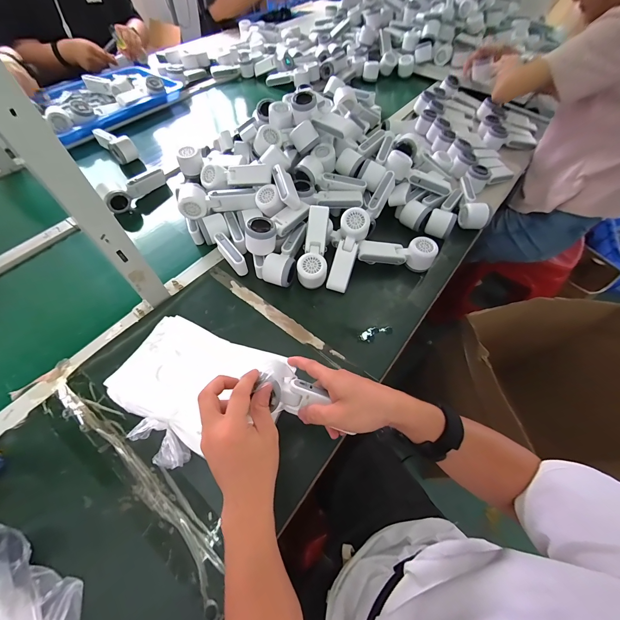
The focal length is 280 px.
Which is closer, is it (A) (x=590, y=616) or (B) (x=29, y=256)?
(A) (x=590, y=616)

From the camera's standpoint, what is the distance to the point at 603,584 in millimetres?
213

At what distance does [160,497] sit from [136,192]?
671 millimetres

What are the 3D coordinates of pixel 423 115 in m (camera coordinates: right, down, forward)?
(0.352, -0.605, 0.884)

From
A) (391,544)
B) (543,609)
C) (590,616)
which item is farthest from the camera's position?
(391,544)

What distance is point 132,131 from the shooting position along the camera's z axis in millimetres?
951

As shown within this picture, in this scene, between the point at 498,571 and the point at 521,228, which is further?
the point at 521,228

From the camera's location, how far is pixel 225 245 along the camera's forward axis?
23.00 inches

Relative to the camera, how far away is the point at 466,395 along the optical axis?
2.544 feet

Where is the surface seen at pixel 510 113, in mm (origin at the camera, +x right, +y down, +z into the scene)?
(679, -665, 960)

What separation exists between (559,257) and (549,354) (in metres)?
0.344

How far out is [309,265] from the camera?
0.543m

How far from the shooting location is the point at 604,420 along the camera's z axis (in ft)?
3.361

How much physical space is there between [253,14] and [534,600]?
2235 mm

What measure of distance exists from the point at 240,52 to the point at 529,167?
45.70 inches

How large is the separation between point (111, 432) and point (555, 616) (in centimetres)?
53.5

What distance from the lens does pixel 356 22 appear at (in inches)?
47.57

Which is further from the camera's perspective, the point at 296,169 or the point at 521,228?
the point at 521,228

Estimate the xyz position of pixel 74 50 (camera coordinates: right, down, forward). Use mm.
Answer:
(-850, -935, 1022)

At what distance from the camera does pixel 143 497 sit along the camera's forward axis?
0.392 metres

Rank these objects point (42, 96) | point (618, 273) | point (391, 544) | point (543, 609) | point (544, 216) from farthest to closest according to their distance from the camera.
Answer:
1. point (618, 273)
2. point (42, 96)
3. point (544, 216)
4. point (391, 544)
5. point (543, 609)

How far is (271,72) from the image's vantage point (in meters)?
1.106

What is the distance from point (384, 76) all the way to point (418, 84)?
0.145 m
